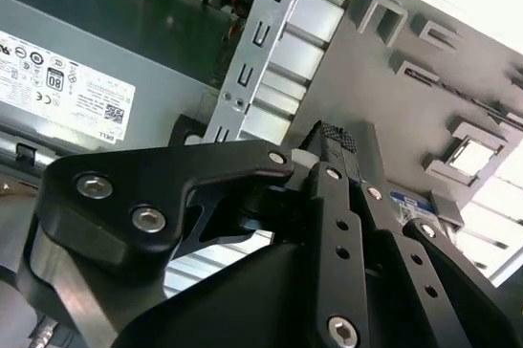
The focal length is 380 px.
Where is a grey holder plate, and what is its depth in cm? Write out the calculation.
Position in the image: (498, 92)
Edge pixels: (392, 182), (467, 27)
Size in the image = sqrt((467 - 392)^2 + (182 - 27)^2) = 172 px
Actual size: about 16.7 cm
Distance = focal length * actual size / size in the image = 380 * 16.7 / 172 = 36.9 cm
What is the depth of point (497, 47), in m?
0.334
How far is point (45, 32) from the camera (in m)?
0.194
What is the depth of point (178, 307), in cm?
6.5
